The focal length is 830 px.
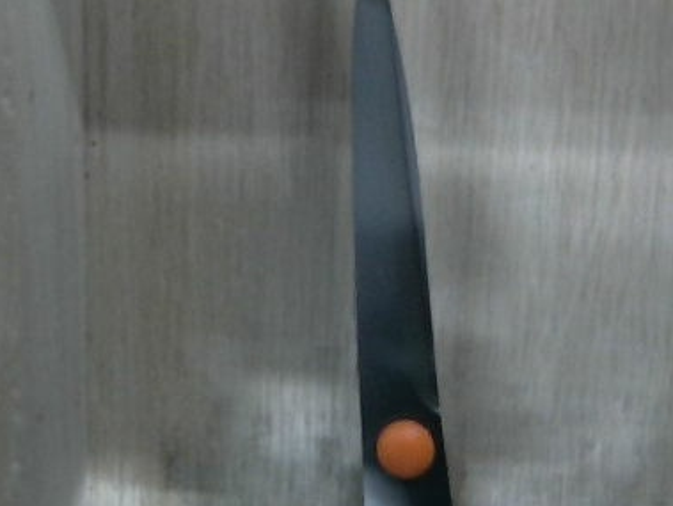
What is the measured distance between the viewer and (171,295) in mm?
156

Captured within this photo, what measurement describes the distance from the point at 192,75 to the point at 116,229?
32 mm

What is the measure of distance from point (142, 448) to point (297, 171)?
6.2 cm

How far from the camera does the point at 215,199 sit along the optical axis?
0.154 m

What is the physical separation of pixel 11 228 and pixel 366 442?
0.210 ft

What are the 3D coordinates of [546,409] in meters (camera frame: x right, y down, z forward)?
(0.041, 0.031, 0.162)

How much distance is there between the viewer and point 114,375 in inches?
6.20

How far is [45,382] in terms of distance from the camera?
0.449 ft

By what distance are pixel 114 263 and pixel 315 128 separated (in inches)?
1.77

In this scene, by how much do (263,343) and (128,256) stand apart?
30 mm

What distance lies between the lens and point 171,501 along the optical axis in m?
0.161

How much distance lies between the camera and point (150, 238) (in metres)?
0.154

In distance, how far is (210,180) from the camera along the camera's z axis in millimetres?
153

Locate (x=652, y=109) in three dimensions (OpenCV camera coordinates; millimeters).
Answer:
(59, -27, 155)

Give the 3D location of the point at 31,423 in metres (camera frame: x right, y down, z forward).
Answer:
(-0.049, 0.027, 0.131)

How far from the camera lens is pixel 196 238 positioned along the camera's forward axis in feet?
0.507

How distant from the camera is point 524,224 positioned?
0.157 m

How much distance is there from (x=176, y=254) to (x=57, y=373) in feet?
0.099
